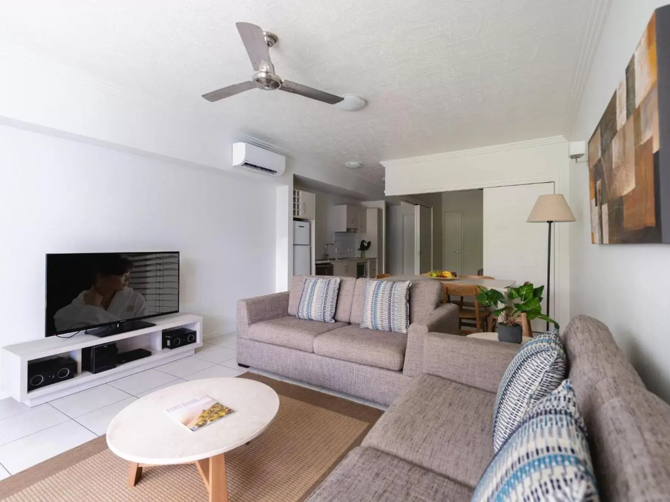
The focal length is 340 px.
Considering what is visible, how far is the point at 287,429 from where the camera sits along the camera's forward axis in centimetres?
212

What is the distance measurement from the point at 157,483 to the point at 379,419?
1.16 metres

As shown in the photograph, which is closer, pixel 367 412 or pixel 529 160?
pixel 367 412

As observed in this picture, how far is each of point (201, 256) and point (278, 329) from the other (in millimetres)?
1721

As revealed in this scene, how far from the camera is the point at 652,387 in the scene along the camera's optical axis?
1.13 meters

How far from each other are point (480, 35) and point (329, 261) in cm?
472

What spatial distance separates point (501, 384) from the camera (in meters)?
1.31

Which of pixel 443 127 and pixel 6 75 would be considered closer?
pixel 6 75

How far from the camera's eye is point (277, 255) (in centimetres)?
516

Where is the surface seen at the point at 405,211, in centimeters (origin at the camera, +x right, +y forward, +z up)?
(178, 859, 100)

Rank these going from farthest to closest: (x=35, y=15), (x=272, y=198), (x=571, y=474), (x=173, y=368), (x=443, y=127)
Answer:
1. (x=272, y=198)
2. (x=443, y=127)
3. (x=173, y=368)
4. (x=35, y=15)
5. (x=571, y=474)

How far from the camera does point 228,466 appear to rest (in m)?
1.78

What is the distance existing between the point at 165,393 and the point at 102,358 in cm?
140

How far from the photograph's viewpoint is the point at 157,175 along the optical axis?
3.59m

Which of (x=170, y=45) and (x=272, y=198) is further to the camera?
(x=272, y=198)

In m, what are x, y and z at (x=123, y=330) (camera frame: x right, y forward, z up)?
(-1.89, 3.04, -0.71)

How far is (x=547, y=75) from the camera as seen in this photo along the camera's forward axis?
2607 mm

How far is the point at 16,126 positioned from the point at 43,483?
2.47 metres

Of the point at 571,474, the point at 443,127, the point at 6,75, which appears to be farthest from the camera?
the point at 443,127

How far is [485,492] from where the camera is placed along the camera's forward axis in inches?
28.1

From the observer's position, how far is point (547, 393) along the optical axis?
41.0 inches

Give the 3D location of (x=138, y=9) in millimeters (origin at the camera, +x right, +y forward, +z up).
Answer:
(-1123, 1942, 1381)

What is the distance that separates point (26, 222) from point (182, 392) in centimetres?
206
